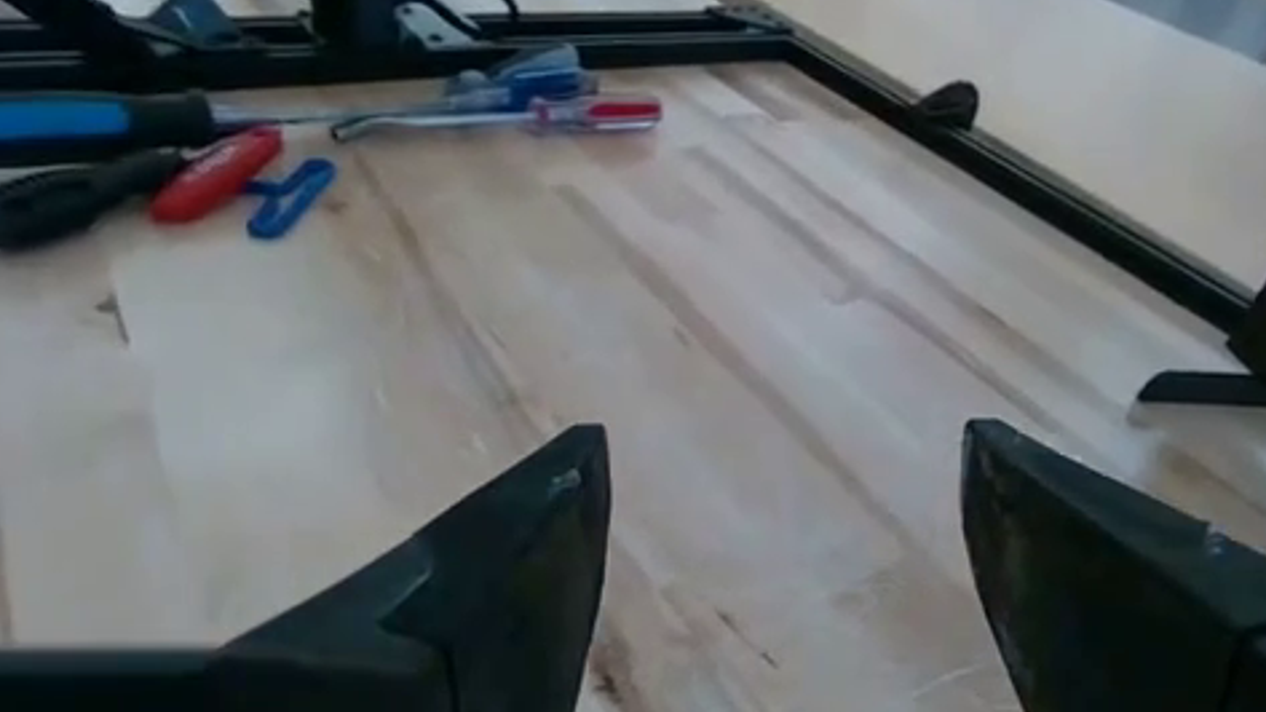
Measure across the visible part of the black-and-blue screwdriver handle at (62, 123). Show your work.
True span ~ 3.2 cm
Edge pixels: (62, 93), (63, 160)
Apparent span = sqrt((63 - 62)**2 + (160 - 93)**2) = 67 px
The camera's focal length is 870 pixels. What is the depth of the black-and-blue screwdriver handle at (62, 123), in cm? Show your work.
Distance = focal length * true span / apparent span = 870 * 3.2 / 67 = 41.6 cm
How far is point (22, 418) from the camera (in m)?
0.300
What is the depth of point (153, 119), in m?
0.426
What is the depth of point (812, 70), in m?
0.766
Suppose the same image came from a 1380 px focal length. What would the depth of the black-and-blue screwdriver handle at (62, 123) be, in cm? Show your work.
Distance = focal length * true span / apparent span = 1380 * 3.2 / 67 = 65.9 cm
